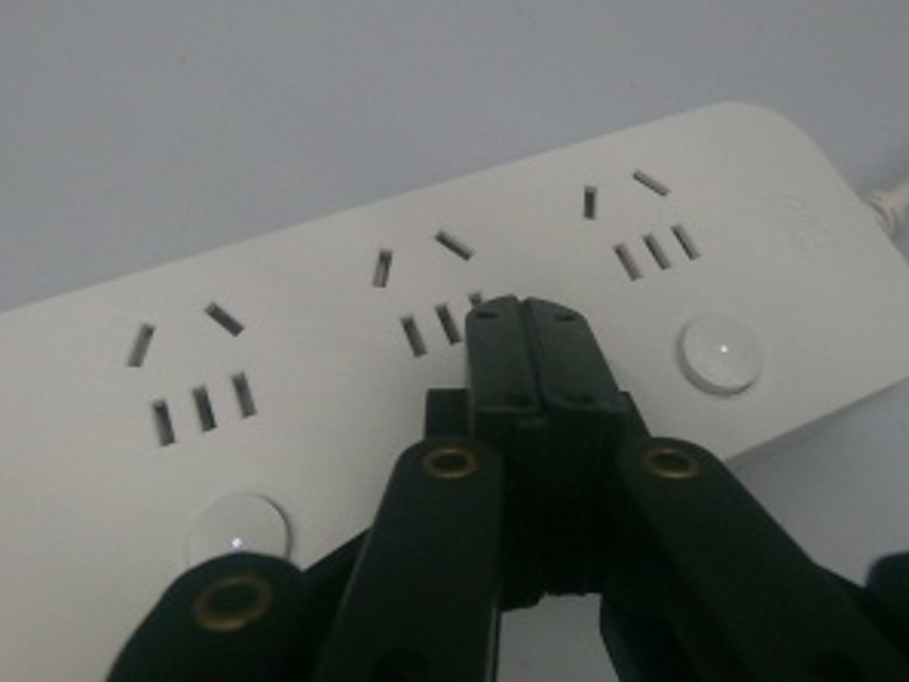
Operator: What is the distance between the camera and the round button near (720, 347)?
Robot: 11.4 cm
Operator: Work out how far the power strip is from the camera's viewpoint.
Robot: 10.6 cm
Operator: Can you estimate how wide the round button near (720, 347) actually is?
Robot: 1.4 cm
